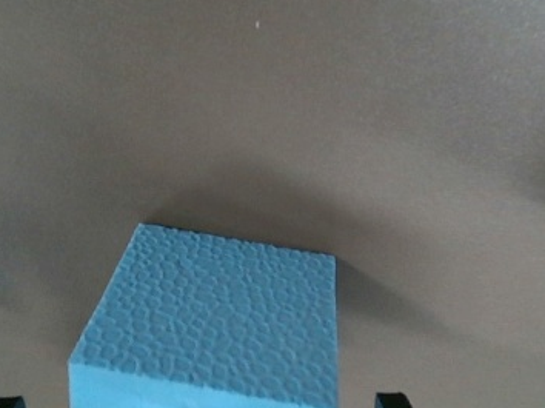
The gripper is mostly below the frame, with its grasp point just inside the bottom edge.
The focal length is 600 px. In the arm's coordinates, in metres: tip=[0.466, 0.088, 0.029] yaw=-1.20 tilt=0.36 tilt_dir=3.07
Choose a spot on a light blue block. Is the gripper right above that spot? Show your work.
Light blue block: pixel (207, 394)
Going straight down, the gripper lands at: (201, 405)
Offset right in the image ≈ 0.007 m
Offset up in the image ≈ 0.025 m
Image right, in the arm's axes = (cos(yaw), sin(yaw)) = (cos(-1.20), sin(-1.20)) = (0.362, -0.932)
Image up, in the arm's axes = (-sin(yaw), cos(yaw)) = (0.932, 0.362)
Move = offset right × image right + offset up × image up = 0.007 × (0.362, -0.932) + 0.025 × (0.932, 0.362) = (0.026, 0.003) m
New position = tip + move = (0.466, 0.088) + (0.026, 0.003) = (0.492, 0.091) m
Distance to move = √(0.026² + 0.003²) = 0.026 m
Lined up (within 0.02 m)? 0.026 ≥ 0.02, so no
